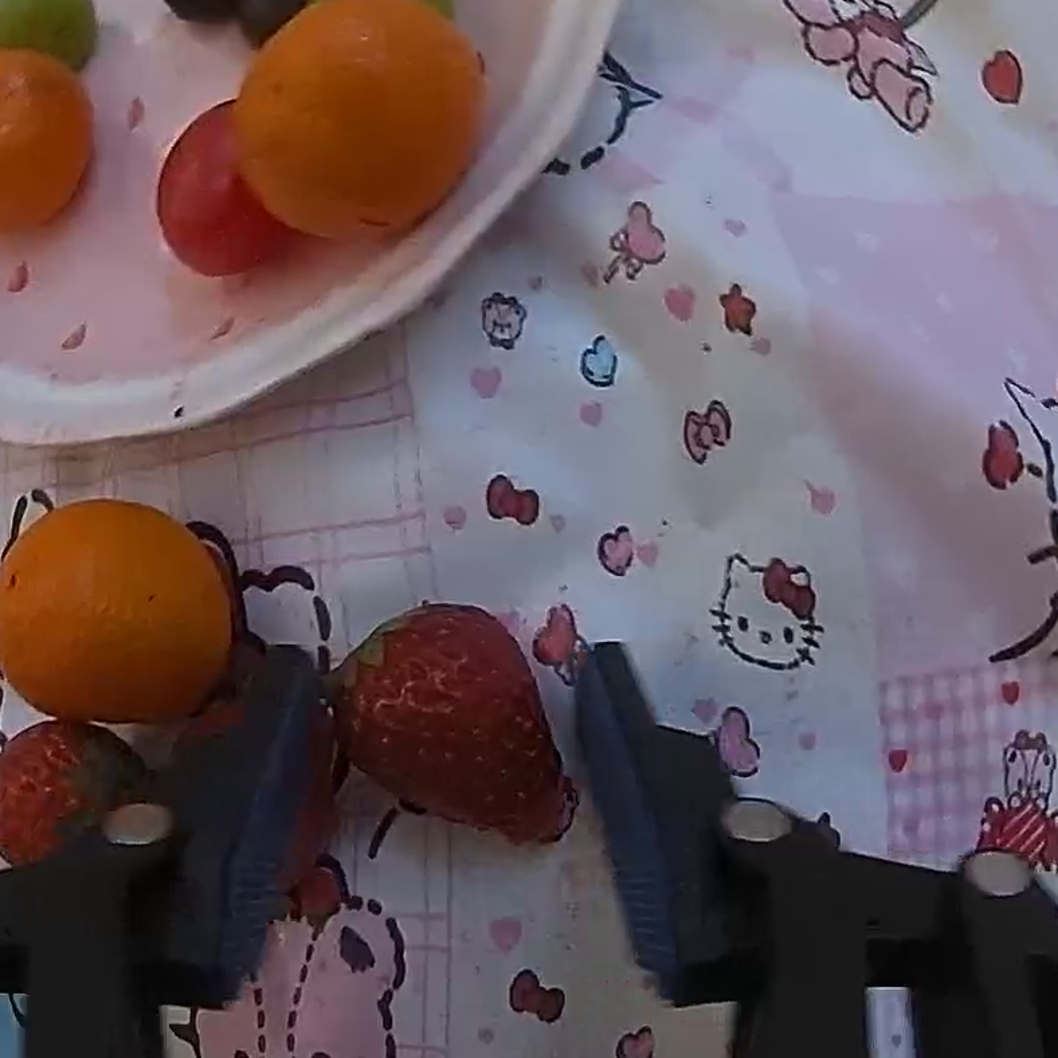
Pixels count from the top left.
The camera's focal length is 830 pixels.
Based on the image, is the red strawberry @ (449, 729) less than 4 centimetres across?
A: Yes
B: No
A
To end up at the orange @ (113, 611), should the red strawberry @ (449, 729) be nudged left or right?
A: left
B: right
A
